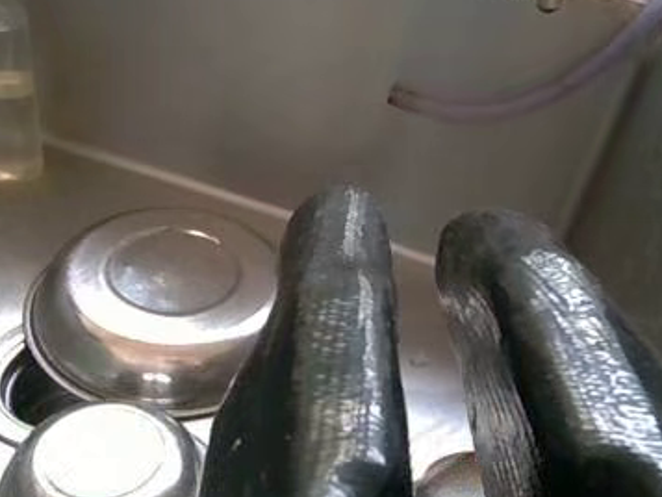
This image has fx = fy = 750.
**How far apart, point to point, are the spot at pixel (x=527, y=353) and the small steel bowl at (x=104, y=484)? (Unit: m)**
~0.296 m.

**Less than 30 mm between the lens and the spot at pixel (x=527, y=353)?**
No.

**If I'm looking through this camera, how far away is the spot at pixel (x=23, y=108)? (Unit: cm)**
~53.0 cm.

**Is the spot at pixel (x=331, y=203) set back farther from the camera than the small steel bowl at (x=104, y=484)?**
No.

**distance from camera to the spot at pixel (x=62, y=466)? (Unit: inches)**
~13.0 in.

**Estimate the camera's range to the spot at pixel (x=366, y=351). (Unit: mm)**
~63 mm.

